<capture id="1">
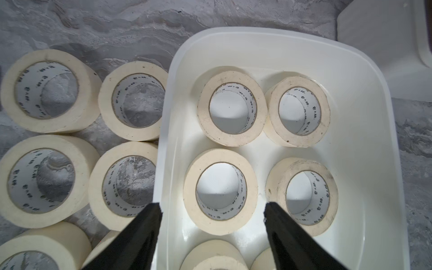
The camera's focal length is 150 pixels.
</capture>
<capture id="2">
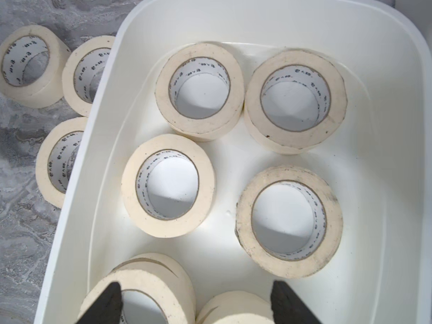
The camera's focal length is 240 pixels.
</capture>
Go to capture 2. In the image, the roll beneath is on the right.
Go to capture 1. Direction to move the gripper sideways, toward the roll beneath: left.
